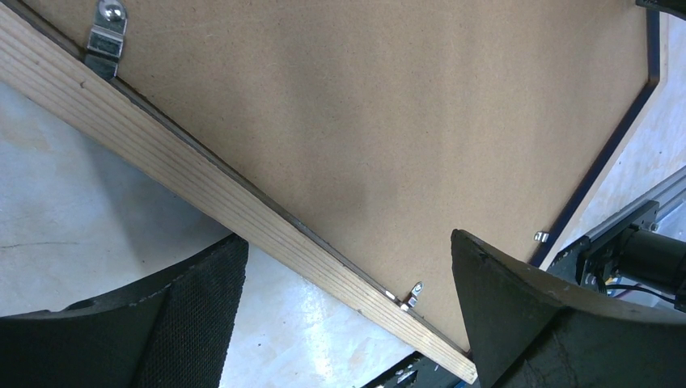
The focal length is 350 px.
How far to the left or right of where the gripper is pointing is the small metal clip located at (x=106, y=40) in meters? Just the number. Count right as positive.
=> -0.072
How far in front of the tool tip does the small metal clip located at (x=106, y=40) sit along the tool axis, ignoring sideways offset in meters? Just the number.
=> 0.019
